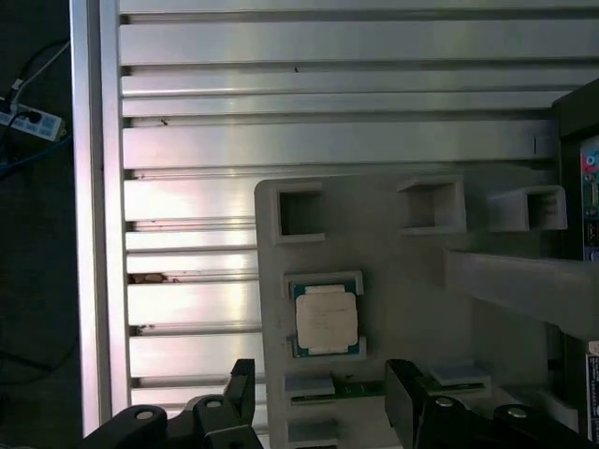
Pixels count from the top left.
point 375,419 rearward offset from point 573,301 (centimeters) = 13.1
dist point 454,180 to point 375,419 (centimeters) = 18.6
farther from camera (point 389,166 vs point 480,296) = point 389,166
sensor-to-point 323,163 distance (centimeters) = 28.5
nearer item, point 454,180 vs point 122,360 = point 454,180
